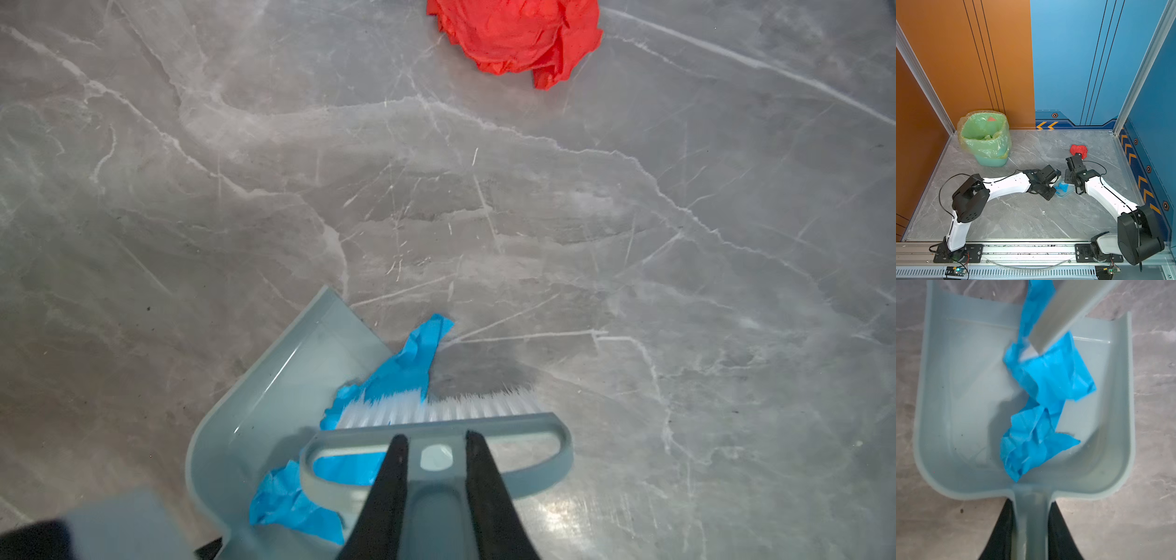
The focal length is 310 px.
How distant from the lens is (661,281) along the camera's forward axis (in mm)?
187

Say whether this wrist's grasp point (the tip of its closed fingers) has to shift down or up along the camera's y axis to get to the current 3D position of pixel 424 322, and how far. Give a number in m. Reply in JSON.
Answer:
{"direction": "up", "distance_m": 0.021}

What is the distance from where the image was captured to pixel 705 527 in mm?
168

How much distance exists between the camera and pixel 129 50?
0.23 m

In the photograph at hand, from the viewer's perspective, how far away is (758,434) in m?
0.17

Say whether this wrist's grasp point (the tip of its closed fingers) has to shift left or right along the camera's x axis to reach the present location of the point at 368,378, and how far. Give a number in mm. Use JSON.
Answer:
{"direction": "left", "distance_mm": 39}

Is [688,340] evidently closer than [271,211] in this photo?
Yes

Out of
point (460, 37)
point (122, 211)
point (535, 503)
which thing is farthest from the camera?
point (122, 211)

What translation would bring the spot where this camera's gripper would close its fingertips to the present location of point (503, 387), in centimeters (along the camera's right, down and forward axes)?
(3.9, 1.4, 8.9)

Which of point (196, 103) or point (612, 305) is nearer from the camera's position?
point (612, 305)

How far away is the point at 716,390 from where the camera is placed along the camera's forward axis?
0.579ft

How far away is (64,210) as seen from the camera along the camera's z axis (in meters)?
0.22

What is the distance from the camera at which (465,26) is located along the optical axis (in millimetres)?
195

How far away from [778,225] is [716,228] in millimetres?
36

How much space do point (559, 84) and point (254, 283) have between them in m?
0.23

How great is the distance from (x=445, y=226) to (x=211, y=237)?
0.508 feet

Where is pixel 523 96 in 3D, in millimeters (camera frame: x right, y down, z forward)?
(57, -108, 209)

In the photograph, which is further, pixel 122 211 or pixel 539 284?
pixel 122 211

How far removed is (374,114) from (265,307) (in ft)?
0.46

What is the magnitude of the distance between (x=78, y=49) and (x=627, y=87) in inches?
15.73

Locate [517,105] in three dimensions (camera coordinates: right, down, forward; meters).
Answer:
(0.053, -0.103, 0.209)

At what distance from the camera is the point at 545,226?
196 mm

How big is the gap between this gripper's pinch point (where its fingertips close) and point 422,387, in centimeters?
8.9

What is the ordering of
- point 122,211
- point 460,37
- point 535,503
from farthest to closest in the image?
point 122,211, point 460,37, point 535,503

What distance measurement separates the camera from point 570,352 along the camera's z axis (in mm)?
184

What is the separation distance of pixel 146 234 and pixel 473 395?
9.31 inches

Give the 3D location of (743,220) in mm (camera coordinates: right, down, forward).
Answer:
(184, -28, 189)
